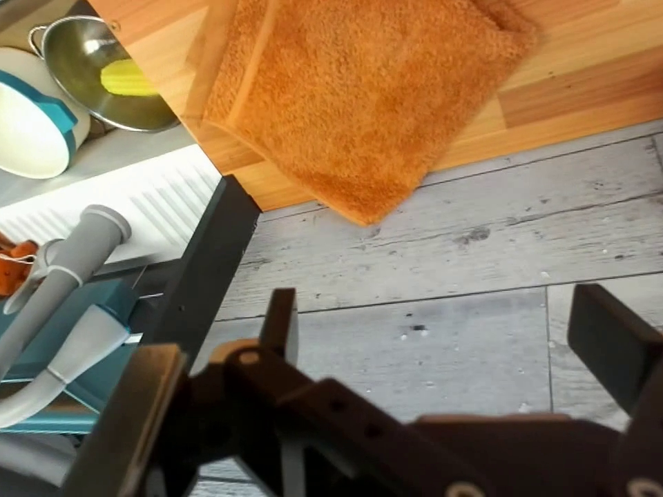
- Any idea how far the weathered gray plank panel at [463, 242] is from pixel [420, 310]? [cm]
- approx. 5.3 centimetres
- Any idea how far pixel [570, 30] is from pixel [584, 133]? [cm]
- approx. 6.9 centimetres
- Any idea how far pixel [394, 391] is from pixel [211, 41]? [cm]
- approx. 25.9 centimetres
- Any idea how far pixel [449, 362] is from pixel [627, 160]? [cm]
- approx. 16.1 centimetres
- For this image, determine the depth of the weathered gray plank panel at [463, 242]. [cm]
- approx. 31.3 centimetres
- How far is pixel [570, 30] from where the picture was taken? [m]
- approx. 0.284 metres
